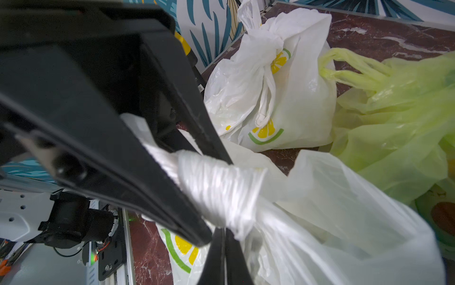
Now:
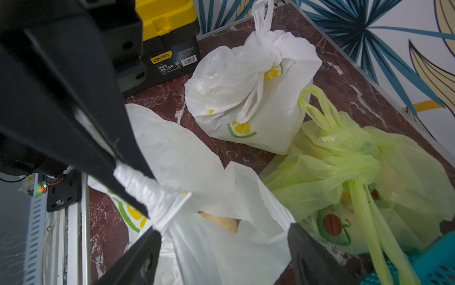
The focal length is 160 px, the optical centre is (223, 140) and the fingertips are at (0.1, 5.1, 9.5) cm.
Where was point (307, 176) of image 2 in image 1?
[371, 154]
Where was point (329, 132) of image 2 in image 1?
[378, 88]
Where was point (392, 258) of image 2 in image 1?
out of view
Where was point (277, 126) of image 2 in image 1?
[305, 111]
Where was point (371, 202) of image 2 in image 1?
out of view
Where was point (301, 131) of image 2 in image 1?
[339, 108]
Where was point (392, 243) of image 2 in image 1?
out of view
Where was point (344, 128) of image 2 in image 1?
[399, 72]
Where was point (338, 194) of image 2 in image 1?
[439, 163]
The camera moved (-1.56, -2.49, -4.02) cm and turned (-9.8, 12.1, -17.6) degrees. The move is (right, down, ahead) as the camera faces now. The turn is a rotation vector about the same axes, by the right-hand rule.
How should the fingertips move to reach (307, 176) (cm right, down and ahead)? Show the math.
Same point in image 1: (371, 154)
Lens distortion: small, but non-square pixels can throw off triangulation
Estimated depth ≈ 21.5 cm
Right of the camera ≈ 11.2 cm
Down from the camera ≈ 4.5 cm
From the fingertips = (right, down, depth) − fingertips = (11.2, 4.5, 21.5) − (0.1, 5.1, 9.5) = (11.1, -0.6, 12.0) cm
Is that point where the fingertips would close? no
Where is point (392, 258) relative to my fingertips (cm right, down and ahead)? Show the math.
Same point in image 1: out of view, so can't triangulate
Estimated depth ≈ 16.8 cm
Right of the camera ≈ 17.7 cm
Down from the camera ≈ 11.6 cm
From the fingertips = (right, down, depth) − fingertips = (17.7, 11.6, 16.8) − (0.1, 5.1, 9.5) = (17.6, 6.5, 7.3) cm
Is that point where the fingertips would close? no
